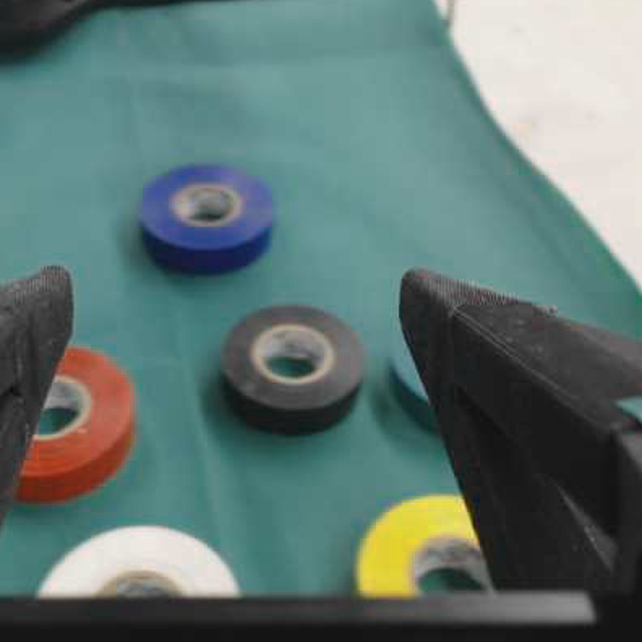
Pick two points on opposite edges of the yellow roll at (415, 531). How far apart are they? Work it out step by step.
Actual span ≈ 2.9 cm
Opposite edges: (411, 500), (421, 575)
Span in the image = √((421 − 411)² + (575 − 500)²) = 76 px
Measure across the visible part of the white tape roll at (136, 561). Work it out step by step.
Actual span ≈ 6.2 cm
Opposite edges: (60, 562), (222, 562)
Span in the image = 222 − 60 = 162 px
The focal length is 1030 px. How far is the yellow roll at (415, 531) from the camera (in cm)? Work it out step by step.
Depth = focal length × actual span ÷ span in the image = 1030 × 2.9 ÷ 76 = 39.3 cm
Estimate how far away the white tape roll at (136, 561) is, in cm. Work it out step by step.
Depth = focal length × actual span ÷ span in the image = 1030 × 6.2 ÷ 162 = 39.4 cm
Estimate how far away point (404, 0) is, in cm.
77.8
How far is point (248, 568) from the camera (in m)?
0.412
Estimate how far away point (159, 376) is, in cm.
48.9
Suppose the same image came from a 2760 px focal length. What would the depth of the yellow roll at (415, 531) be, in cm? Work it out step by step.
Depth = focal length × actual span ÷ span in the image = 2760 × 2.9 ÷ 76 = 105.3 cm
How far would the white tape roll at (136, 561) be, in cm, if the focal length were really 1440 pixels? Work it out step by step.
Depth = focal length × actual span ÷ span in the image = 1440 × 6.2 ÷ 162 = 55.1 cm
